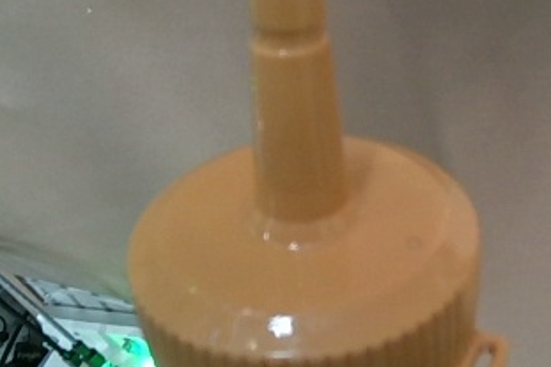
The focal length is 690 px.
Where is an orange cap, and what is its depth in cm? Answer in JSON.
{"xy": [302, 268], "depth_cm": 8.9}
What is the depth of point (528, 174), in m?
0.32
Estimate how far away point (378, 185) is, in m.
0.10
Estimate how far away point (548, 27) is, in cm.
25.8
